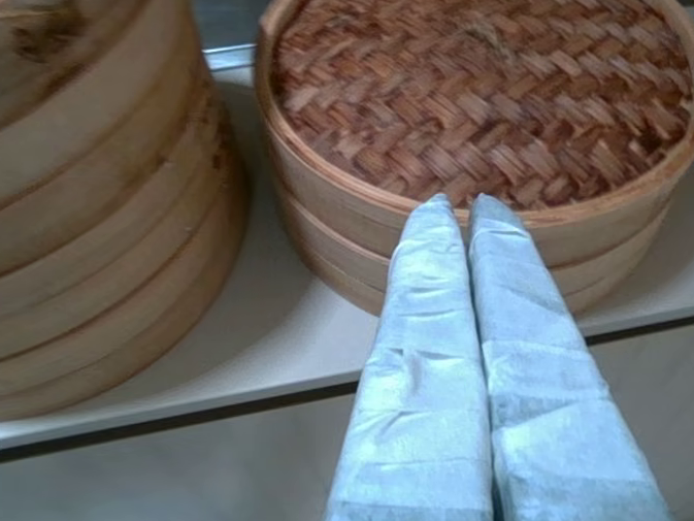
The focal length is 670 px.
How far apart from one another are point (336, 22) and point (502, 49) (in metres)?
0.104

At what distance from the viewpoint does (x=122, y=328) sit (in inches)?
14.36

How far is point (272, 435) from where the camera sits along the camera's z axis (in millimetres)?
437

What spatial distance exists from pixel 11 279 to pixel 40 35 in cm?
11.0

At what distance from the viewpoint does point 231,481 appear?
1.604 ft

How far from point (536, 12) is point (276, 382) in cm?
27.2

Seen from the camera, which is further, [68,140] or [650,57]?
[650,57]

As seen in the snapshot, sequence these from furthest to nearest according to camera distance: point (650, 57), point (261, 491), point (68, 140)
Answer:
point (261, 491) → point (650, 57) → point (68, 140)

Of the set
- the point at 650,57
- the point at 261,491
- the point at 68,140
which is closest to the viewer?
the point at 68,140

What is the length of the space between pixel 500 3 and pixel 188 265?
24.6 cm

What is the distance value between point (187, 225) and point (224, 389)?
0.099m

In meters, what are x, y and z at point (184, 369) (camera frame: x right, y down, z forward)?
(-0.095, 0.064, 0.402)

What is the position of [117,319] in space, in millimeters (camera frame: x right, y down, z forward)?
(-119, 30, 357)

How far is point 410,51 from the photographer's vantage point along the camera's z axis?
1.245 feet

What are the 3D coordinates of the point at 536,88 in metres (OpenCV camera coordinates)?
(0.105, -0.095, 0.356)

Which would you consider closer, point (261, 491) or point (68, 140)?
point (68, 140)

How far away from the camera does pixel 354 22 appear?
0.402 metres

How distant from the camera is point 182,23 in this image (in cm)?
32.6

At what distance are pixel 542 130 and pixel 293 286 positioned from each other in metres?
0.180

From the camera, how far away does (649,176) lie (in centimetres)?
31.9

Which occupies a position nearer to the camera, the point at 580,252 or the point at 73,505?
the point at 580,252

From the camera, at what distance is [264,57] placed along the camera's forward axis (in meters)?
0.390

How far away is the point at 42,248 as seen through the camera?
0.295 meters
